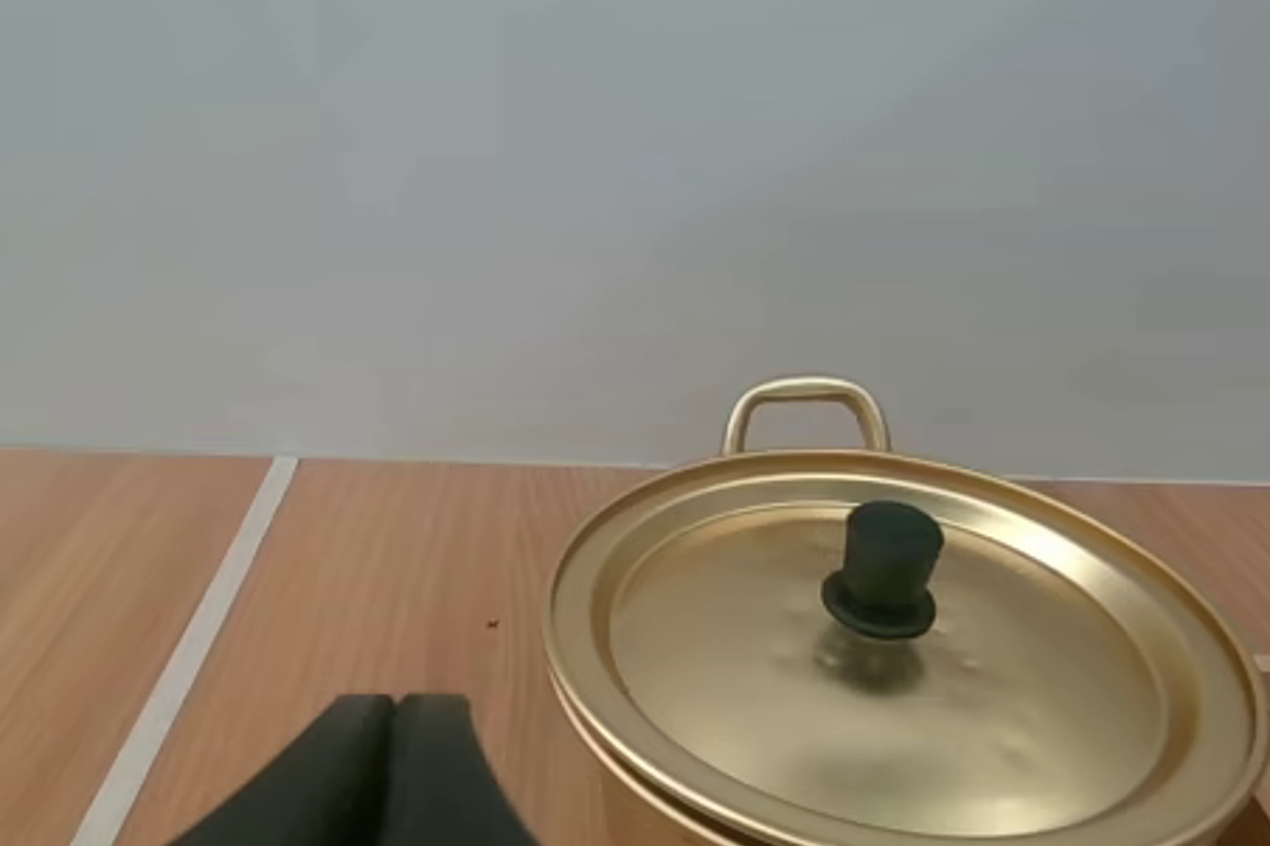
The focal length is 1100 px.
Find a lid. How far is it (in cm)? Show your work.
Pixel: (875, 659)
Edge pixels: (610, 506), (1200, 839)
Size in the image = sqrt((1200 - 610)^2 + (839 - 506)^2) = 677 px
Physical size: about 16.8 cm
Distance = focal length * physical size / size in the image = 1100 * 16.8 / 677 = 27.3 cm
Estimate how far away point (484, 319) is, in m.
0.463
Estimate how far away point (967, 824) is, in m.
0.218
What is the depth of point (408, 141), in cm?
42.4
